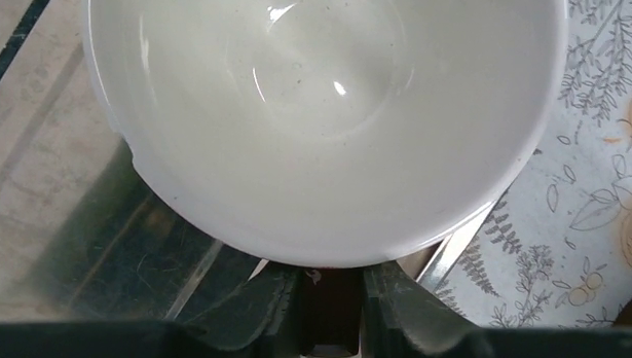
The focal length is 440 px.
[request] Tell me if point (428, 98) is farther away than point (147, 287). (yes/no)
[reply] No.
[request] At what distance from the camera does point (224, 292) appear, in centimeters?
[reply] 18.7 cm.
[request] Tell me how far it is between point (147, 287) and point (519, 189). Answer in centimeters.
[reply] 16.4 cm.
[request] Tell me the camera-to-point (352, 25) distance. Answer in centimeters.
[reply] 15.1 cm.
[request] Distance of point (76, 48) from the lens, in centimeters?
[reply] 17.5 cm.
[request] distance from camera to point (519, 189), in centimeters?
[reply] 18.9 cm.
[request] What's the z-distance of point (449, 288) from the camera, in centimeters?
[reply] 19.2 cm.
